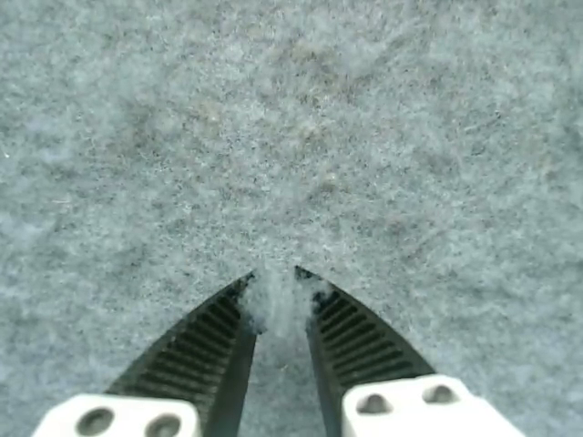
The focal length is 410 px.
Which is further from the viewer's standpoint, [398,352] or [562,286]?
[562,286]

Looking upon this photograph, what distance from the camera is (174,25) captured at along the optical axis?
0.483ft

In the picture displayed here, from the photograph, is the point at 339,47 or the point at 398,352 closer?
the point at 398,352

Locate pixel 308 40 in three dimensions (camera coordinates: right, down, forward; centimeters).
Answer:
(0.6, -6.3, 14.6)

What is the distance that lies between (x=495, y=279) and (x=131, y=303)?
120mm

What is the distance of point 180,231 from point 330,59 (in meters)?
0.079

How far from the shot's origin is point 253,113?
0.143m

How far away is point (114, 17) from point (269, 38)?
5.6 cm

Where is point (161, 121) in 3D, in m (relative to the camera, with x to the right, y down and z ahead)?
(-0.045, -0.034, 0.143)

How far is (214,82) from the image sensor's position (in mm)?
145

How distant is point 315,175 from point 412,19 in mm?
66

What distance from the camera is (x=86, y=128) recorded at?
0.470 ft

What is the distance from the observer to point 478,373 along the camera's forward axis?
0.132m

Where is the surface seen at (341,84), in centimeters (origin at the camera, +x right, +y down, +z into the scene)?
(1.7, -4.7, 14.4)

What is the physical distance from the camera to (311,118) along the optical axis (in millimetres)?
142

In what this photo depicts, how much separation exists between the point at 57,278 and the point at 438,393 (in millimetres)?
122

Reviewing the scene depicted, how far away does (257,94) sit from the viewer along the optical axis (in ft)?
0.472

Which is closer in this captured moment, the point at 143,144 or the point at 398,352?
the point at 398,352

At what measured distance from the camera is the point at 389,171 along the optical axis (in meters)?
0.140

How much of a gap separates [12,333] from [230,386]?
91 millimetres

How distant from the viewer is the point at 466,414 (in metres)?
0.070
